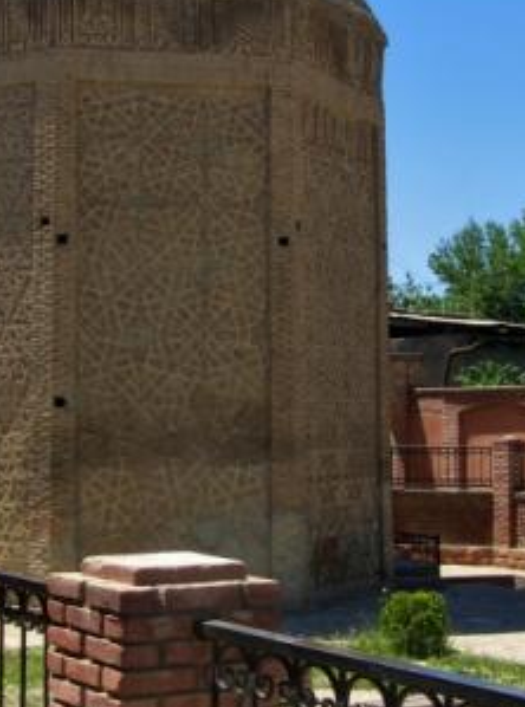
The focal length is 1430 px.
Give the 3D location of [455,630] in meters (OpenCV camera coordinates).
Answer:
(2.00, 2.88, 15.32)

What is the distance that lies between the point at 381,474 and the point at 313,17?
5.63m

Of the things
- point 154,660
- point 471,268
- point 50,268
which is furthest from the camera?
point 471,268

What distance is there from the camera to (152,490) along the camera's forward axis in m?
15.2

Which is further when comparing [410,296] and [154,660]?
[410,296]

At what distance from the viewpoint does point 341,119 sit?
17120mm

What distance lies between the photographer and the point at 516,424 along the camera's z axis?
24782 millimetres

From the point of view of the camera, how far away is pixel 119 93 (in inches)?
602

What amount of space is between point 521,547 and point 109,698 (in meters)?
19.6

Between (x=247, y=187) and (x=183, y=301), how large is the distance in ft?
4.80

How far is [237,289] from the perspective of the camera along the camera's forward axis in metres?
15.5

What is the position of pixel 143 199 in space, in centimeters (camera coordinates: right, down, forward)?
(-128, -165, 1528)

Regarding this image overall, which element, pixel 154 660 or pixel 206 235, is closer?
pixel 154 660

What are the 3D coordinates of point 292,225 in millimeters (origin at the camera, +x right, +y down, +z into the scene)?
(325, -1402, 15725)

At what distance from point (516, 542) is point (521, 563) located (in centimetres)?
39

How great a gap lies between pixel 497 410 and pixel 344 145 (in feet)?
29.8

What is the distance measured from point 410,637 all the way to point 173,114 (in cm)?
624

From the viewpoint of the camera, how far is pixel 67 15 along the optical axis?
1509cm

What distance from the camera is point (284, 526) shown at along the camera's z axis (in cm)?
1568

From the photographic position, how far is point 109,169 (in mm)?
15227

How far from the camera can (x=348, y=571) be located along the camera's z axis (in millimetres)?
16937

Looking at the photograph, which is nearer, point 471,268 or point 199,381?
point 199,381

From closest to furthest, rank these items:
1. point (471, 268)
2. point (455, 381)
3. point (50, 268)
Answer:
point (50, 268), point (455, 381), point (471, 268)
